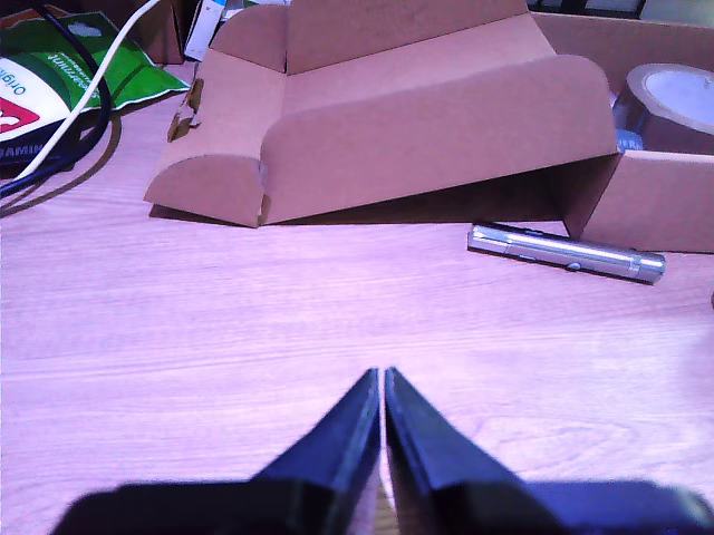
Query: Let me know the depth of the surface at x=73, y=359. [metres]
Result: 0.234 metres
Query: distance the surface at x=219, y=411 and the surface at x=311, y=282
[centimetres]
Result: 8.6 centimetres
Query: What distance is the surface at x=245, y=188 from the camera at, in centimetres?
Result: 28.4 centimetres
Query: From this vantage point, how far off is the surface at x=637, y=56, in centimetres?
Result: 43.4 centimetres
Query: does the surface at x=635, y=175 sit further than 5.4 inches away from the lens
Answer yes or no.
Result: Yes
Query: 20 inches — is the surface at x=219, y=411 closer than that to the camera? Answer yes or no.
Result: Yes
